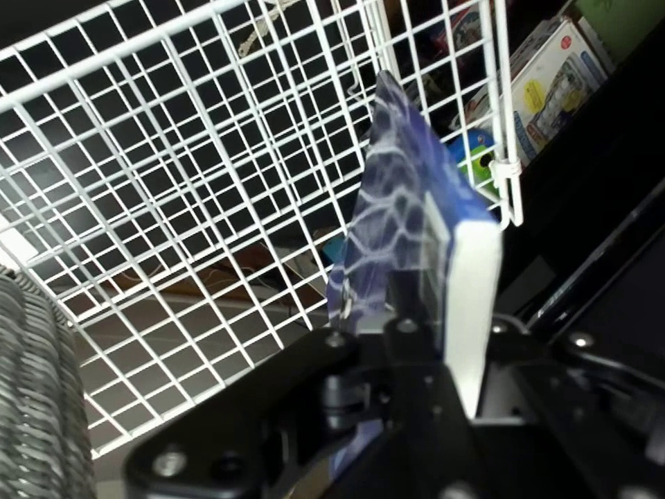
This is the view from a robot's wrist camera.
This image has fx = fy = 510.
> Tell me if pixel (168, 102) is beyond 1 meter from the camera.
No.
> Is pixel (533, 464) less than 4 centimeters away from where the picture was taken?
No.
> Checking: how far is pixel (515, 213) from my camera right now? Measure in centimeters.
Around 40.9 centimeters.
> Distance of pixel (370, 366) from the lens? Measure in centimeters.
Around 12.0 centimeters.
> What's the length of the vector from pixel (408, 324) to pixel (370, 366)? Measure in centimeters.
Around 1.5 centimeters.
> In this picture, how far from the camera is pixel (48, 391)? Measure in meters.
Around 0.239 meters.
